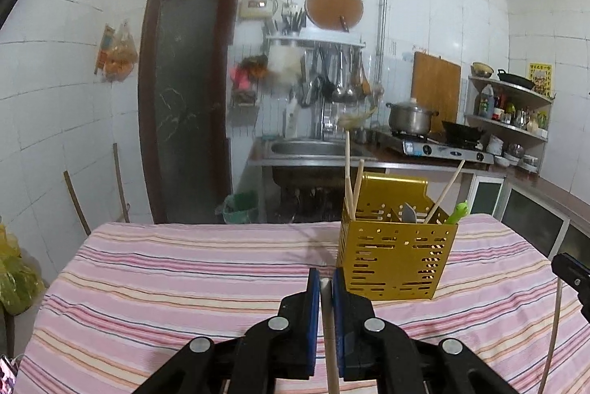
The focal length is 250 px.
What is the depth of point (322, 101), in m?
1.369
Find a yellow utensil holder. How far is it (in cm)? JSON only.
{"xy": [390, 258], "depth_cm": 31.7}
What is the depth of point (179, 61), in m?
1.158
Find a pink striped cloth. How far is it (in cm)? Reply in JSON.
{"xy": [141, 289], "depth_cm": 29.5}
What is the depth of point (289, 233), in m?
0.484
